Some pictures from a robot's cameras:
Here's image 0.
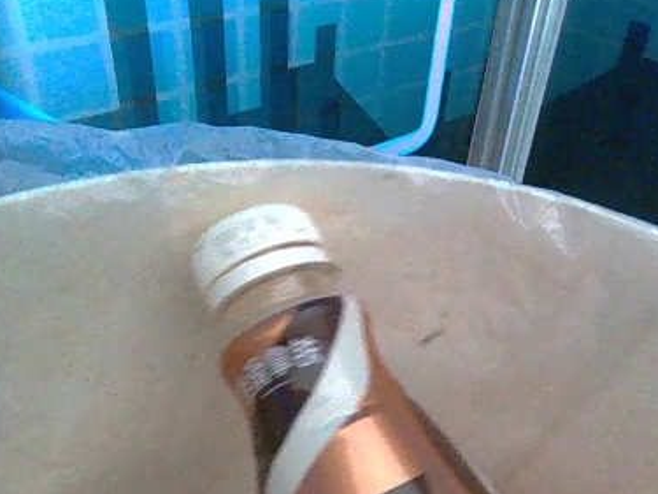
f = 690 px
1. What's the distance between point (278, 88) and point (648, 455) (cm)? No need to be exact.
They're about 31 centimeters apart.
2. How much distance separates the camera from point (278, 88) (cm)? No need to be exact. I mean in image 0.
Approximately 42 centimeters.
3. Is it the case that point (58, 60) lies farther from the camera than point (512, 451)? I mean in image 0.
yes
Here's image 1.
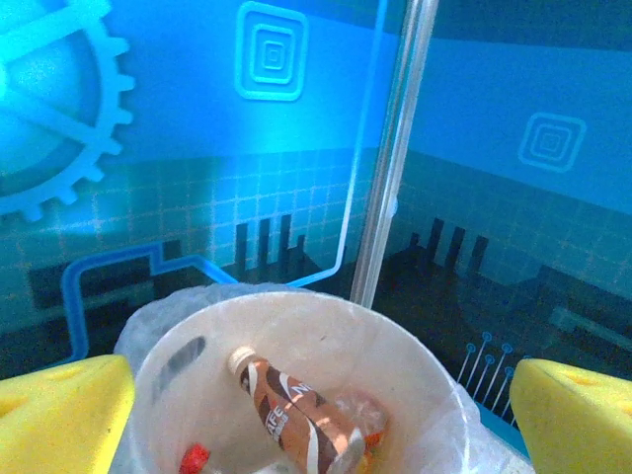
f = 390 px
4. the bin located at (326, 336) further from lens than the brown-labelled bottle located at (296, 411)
yes
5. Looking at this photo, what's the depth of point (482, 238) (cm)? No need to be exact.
I'd estimate 65 centimeters.
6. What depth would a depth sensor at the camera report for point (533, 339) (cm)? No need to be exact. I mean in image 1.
That's 62 centimeters.
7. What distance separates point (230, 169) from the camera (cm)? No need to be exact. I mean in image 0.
Around 17 centimeters.
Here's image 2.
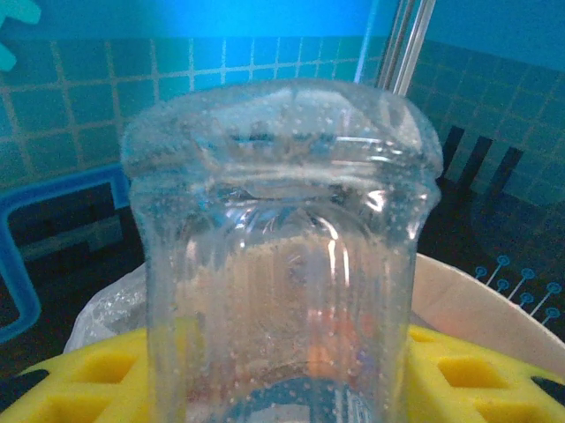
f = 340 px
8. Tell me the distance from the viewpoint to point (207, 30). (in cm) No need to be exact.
32 centimeters.
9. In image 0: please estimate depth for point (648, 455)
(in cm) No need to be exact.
Point (648, 455) sits about 18 centimeters away.
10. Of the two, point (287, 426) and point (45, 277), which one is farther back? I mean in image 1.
Point (45, 277) is further.
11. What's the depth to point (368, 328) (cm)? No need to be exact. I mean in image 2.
Somewhere near 7 centimeters.
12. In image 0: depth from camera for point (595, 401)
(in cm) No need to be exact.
Roughly 18 centimeters from the viewpoint.
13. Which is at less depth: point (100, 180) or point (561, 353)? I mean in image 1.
Point (100, 180), I think.
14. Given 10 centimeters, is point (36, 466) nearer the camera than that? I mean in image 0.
no
